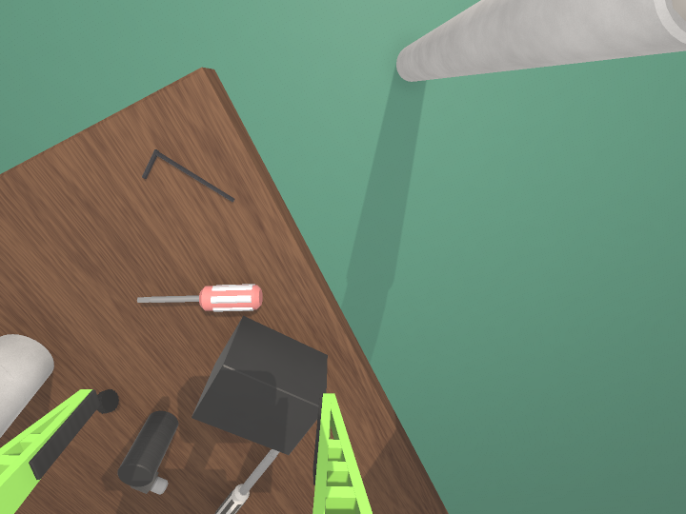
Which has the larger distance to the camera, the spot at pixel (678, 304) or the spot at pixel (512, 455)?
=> The spot at pixel (512, 455).
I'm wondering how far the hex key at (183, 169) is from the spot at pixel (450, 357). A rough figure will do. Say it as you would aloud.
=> One thousand three hundred sixty-five millimetres.
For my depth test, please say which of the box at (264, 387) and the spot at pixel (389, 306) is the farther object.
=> The spot at pixel (389, 306).
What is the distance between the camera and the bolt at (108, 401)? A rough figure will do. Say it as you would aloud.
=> Three hundred sixteen millimetres.
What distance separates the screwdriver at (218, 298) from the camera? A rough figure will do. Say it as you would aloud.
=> Two hundred sixty-seven millimetres.
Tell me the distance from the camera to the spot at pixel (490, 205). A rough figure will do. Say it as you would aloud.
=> One thousand one hundred sixty-nine millimetres.
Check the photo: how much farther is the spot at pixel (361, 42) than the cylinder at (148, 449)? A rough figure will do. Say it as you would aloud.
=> Six hundred seventy-three millimetres.
